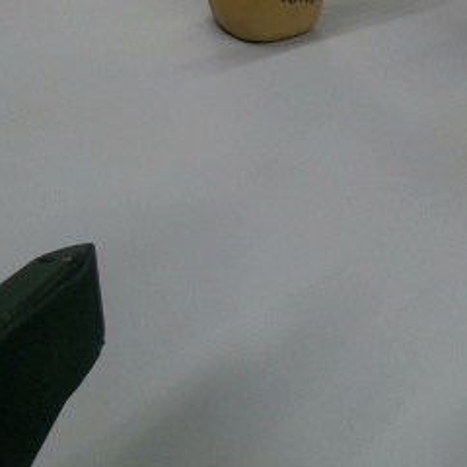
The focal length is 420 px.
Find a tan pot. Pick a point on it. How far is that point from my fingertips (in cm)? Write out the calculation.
Where the fingertips would meet: at (291, 261), depth ≈ 11.4 cm
Tan pot: at (259, 20), depth ≈ 29.0 cm
Forward = object depth - fingertip depth = 29.0 - 11.4 = 17.6 cm
Right of the fingertips ≈ -0.7 cm
Down from the fingertips ≈ -15.5 cm
Distance = √(forward² + right² + down²) = √(17.6² + (-0.7)² + (-15.5)²) = 23.5 cm
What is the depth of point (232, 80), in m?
0.267
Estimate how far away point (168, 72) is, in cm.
26.6
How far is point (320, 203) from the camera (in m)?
0.200
